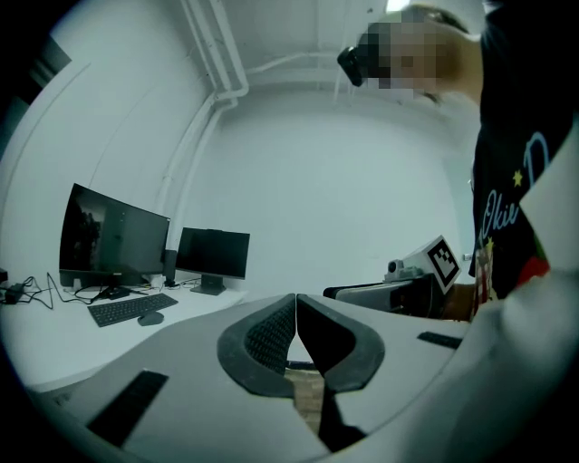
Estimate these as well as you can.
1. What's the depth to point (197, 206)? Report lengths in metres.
1.193 m
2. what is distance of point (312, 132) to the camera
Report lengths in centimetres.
135.1 cm
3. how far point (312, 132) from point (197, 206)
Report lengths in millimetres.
1472 mm
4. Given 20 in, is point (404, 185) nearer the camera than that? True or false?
false
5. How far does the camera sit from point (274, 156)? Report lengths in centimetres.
131.2 cm
